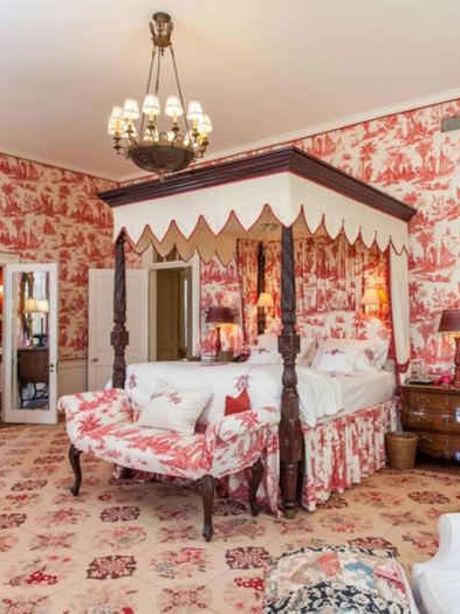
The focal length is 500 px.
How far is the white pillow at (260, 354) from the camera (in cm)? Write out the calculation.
Edges: (249, 355), (279, 358)
Actual size ≈ 31.7 cm
Size in pixels = √((279 − 249)² + (358 − 355)²) = 30 px
Distance from the camera = focal length × actual size / size in pixels = 500 × 31.7 / 30 = 528.3 cm
